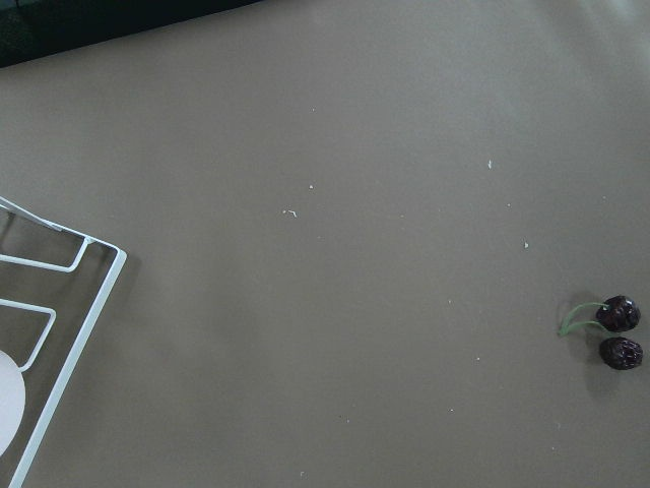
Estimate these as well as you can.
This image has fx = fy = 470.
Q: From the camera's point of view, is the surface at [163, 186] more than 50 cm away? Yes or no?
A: No.
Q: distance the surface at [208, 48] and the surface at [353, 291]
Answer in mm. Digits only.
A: 238
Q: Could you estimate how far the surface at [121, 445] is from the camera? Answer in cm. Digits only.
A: 32.2
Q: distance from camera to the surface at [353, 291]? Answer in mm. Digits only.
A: 355
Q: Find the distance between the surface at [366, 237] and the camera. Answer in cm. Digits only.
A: 36.5
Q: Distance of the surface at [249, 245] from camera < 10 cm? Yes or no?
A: No.
